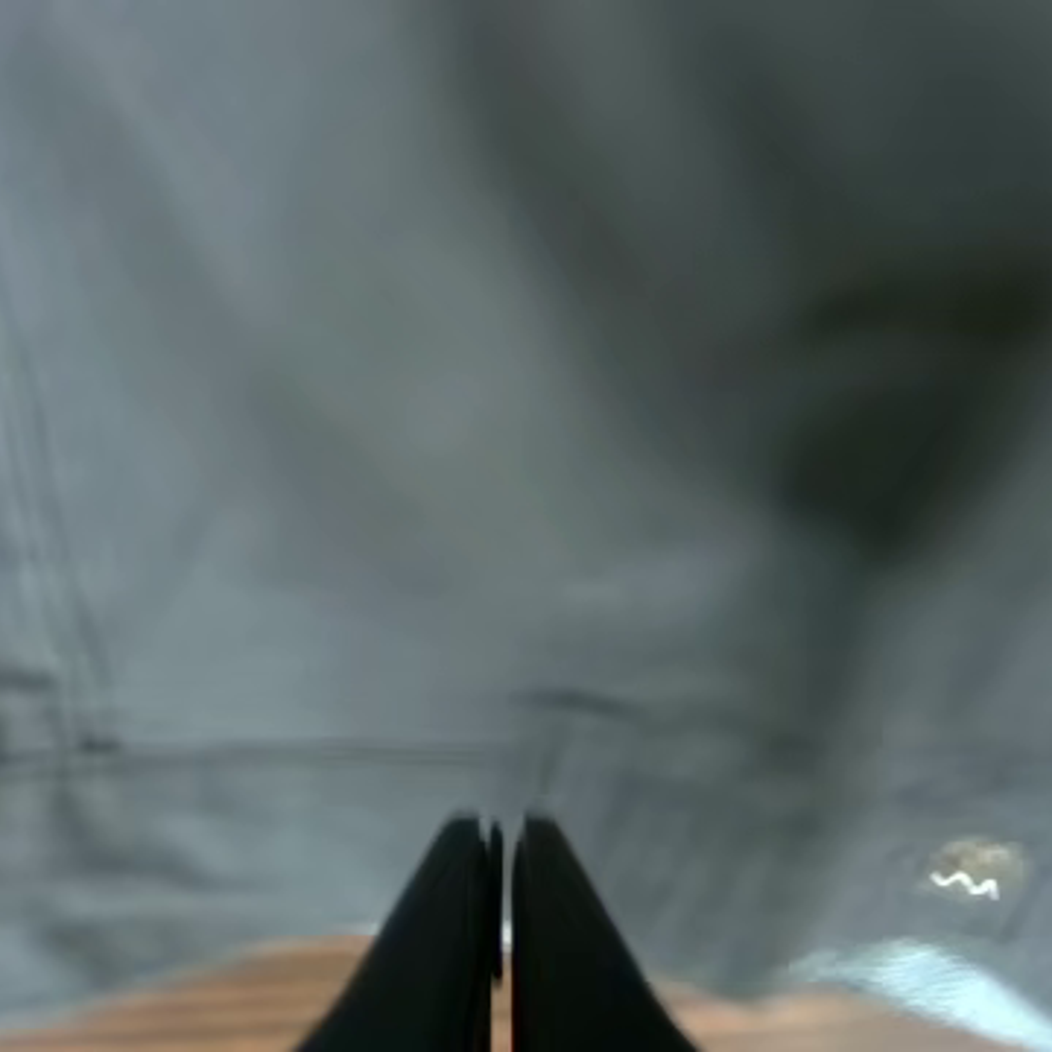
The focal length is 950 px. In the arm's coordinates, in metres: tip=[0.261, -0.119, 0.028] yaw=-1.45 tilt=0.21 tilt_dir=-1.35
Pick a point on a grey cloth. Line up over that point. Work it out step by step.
Grey cloth: pixel (688, 422)
Spot straight below the gripper: (438, 623)
Offset right in the picture ≈ 0.036 m
Offset up in the picture ≈ 0.028 m
Picture right, in the arm's axes = (cos(yaw), sin(yaw)) = (cos(-1.45), sin(-1.45)) = (0.121, -0.993)
Picture up, in the arm's axes = (-sin(yaw), cos(yaw)) = (0.993, 0.121)
Move = offset right × picture right + offset up × picture up = 0.036 × (0.121, -0.993) + 0.028 × (0.993, 0.121) = (0.032, -0.032) m
Goal = tip + move = (0.261, -0.119) + (0.032, -0.032) = (0.293, -0.151) m
Length of the move = √(0.032² + (-0.032)²) = 0.045 m
Lined up before the move (within 0.02 m)? 0.045 ≥ 0.02, so no
